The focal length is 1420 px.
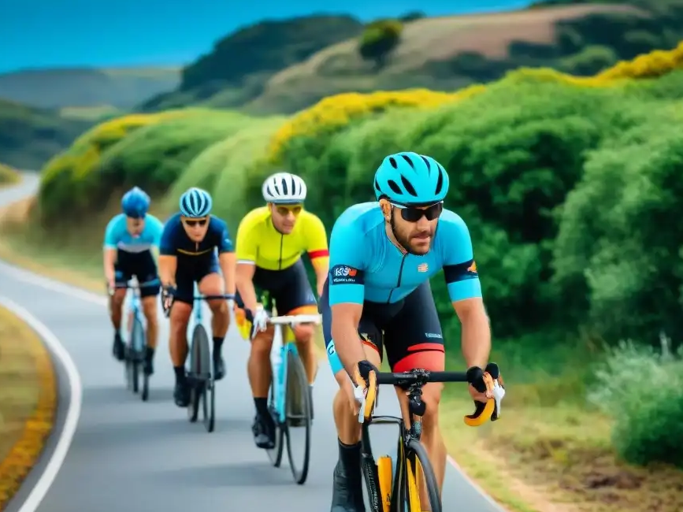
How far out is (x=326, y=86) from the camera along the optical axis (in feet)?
212

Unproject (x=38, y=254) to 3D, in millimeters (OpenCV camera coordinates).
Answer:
(-11791, -46, 55356)

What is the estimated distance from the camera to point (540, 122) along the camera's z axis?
1782 cm

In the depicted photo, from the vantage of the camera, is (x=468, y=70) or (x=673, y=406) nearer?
(x=673, y=406)

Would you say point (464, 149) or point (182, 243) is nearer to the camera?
point (182, 243)

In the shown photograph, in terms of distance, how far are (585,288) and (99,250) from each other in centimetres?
3872

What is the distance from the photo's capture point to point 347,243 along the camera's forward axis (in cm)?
718

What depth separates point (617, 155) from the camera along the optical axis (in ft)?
50.9

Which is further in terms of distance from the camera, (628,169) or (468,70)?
(468,70)

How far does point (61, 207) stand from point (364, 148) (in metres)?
41.5

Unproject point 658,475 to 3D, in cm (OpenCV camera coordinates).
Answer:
(256, 177, 1146)

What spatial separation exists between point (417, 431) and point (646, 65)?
59.0 ft

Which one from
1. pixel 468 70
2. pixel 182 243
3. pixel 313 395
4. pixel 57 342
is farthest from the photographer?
pixel 468 70

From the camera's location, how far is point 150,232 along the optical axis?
53.9 feet

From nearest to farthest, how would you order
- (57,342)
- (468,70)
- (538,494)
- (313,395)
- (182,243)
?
(538,494) < (182,243) < (313,395) < (57,342) < (468,70)

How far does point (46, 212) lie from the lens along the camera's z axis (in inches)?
2443

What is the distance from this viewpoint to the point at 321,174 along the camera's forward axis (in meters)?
24.3

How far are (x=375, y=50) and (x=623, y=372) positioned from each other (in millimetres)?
52169

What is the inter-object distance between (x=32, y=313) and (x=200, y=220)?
53.6ft

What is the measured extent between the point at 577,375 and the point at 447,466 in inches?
179

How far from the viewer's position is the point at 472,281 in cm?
717

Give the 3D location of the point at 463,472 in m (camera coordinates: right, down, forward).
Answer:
(1.00, 1.77, 11.65)

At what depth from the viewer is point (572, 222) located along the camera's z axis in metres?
16.2
